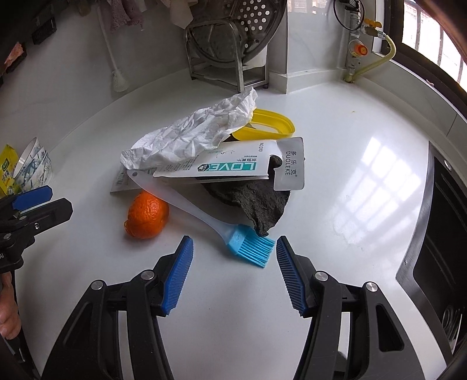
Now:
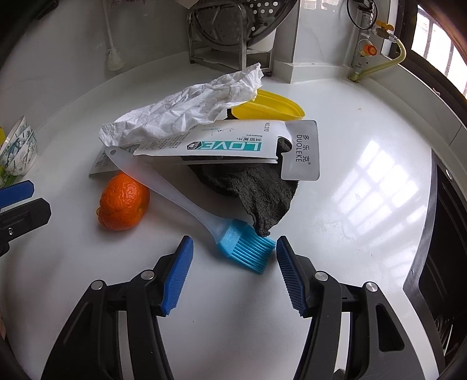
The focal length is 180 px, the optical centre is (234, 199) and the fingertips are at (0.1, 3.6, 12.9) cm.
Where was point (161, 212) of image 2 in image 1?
[180, 222]
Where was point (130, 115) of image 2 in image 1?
[144, 139]
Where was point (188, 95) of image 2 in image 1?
[194, 120]
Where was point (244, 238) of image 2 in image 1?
[248, 239]
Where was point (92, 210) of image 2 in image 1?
[119, 223]
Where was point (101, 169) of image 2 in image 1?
[122, 188]
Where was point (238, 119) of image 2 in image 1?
[238, 140]
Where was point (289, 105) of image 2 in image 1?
[283, 121]
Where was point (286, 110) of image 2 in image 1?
[280, 125]
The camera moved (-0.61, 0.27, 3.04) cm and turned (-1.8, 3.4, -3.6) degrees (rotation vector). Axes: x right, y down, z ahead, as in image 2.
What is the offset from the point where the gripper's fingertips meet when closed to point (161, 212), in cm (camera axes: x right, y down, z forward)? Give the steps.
Same point in image 1: (180, 222)
Lens distortion: small
Without the rotation = (180, 222) rotated by (1.8, -3.4, 3.6) degrees = (167, 213)
Shift in x = 167 - 161 = 6 px, too small to triangulate
Depth by eye ≈ 14.0 cm
Right of the camera ≈ -6.0 cm
Down from the camera ≈ 1.1 cm
Offset = (right, down, depth) - fingertips = (-6.0, 1.1, 14.0) - (0.1, 3.6, 12.9) = (-6.1, -2.5, 1.1) cm
If I closed now, would that point be between the fingertips? no
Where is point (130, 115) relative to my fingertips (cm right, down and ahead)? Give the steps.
Same point in image 1: (144, 139)
Lens distortion: too large to triangulate
Depth by eye ≈ 13.7 cm
Right of the camera ≈ -10.0 cm
Down from the camera ≈ -8.0 cm
Offset = (right, down, depth) - fingertips = (-10.0, -8.0, 13.7) - (0.1, 3.6, 12.9) = (-10.1, -11.6, 0.8) cm
If I closed now, would that point be between the fingertips? no
